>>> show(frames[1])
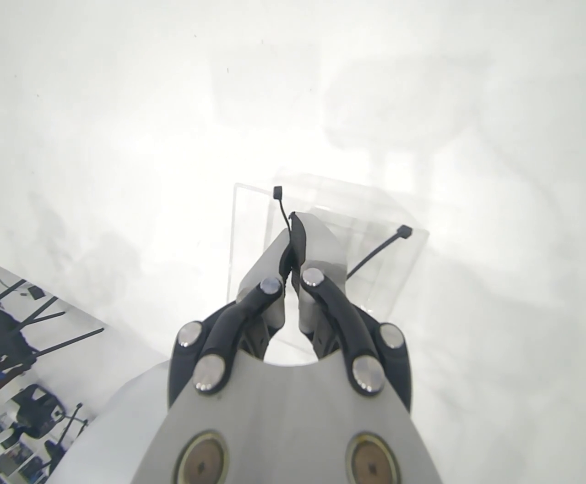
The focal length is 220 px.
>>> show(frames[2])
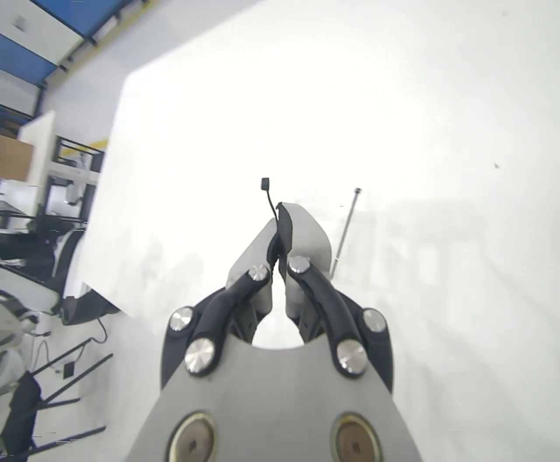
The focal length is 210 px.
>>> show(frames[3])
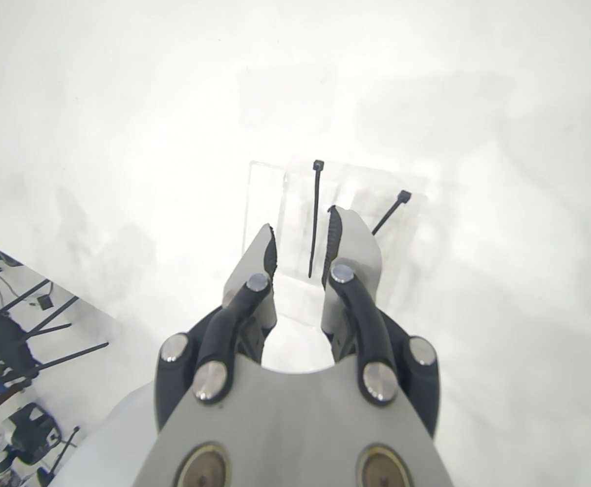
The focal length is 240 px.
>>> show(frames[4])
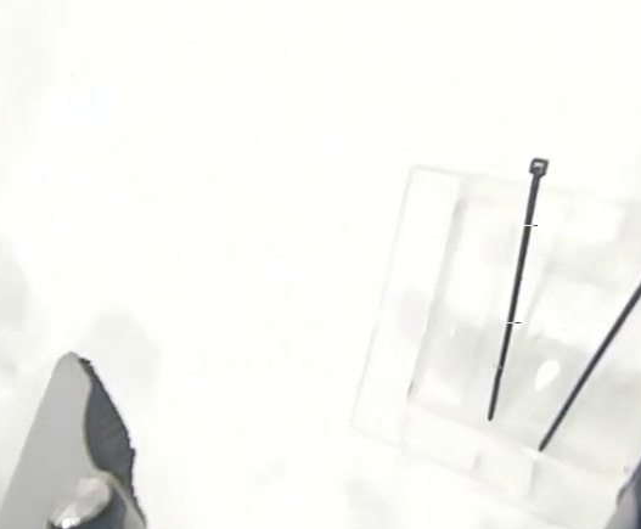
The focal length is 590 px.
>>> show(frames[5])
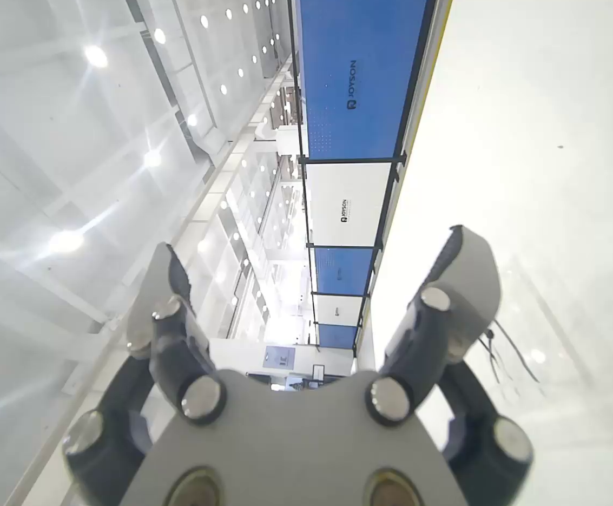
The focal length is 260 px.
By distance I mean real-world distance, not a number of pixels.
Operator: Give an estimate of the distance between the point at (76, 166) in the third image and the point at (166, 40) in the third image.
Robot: 7.5 inches
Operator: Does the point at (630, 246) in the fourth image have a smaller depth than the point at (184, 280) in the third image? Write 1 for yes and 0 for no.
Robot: 1
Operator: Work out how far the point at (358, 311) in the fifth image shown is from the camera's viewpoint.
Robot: 157.7 inches
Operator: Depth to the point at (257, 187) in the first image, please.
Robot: 5.5 inches
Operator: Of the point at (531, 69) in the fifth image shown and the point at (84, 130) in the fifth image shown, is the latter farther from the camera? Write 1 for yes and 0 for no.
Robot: 1
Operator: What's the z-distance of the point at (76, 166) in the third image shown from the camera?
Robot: 9.9 inches
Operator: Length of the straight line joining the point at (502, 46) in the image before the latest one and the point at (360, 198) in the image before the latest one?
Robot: 3.0 inches
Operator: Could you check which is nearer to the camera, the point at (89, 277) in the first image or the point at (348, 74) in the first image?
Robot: the point at (348, 74) in the first image
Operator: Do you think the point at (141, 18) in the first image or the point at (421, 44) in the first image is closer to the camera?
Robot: the point at (421, 44) in the first image
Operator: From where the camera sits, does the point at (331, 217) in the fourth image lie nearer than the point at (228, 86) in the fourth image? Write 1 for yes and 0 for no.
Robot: 1
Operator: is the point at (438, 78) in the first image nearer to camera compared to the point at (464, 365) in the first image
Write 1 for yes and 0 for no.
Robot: 1
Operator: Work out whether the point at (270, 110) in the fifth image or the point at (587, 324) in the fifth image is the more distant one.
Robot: the point at (270, 110) in the fifth image
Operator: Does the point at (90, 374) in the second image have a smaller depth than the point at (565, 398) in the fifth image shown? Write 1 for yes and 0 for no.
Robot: 0
